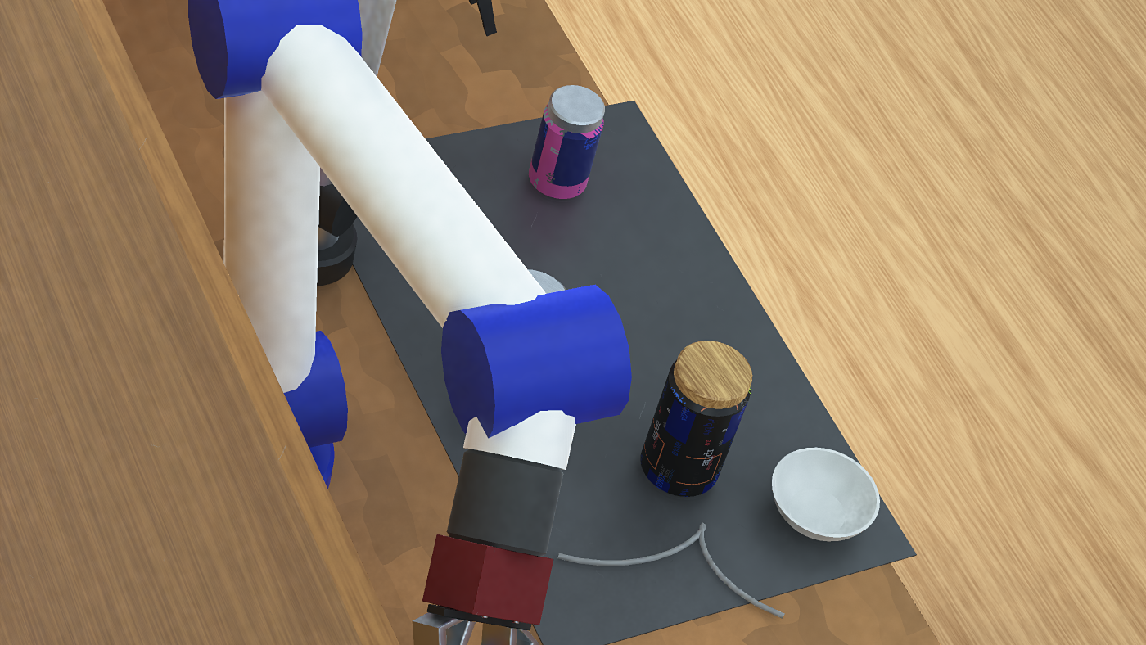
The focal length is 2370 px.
camera range to the bowl located at [824, 493]: 2.19m
sensor-to-jar located at [697, 418] distance: 2.07m
Euclidean the jar located at [697, 418]–the point at [554, 320]: 0.42m
the point at [554, 320] distance from lens: 1.67m
